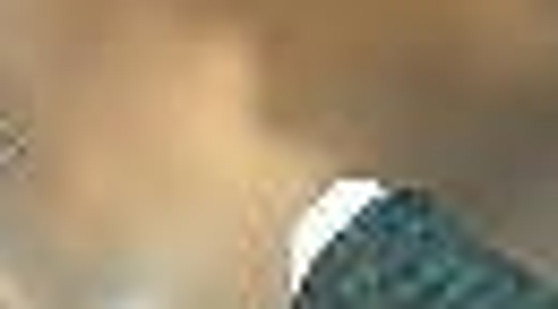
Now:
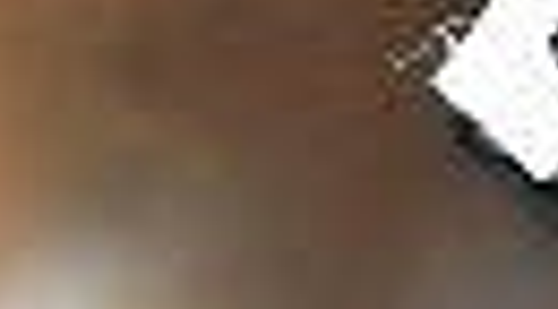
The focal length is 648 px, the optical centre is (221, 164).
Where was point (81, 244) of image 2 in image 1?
out of view
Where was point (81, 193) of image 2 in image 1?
out of view
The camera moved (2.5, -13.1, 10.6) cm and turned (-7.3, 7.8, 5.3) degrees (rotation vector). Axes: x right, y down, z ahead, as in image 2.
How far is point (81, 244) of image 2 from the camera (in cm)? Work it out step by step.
In image 1: out of view, so can't triangulate
Depth by eye: about 13.4 cm
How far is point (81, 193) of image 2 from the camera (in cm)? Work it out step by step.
In image 1: out of view, so can't triangulate
Depth by eye: about 12.2 cm
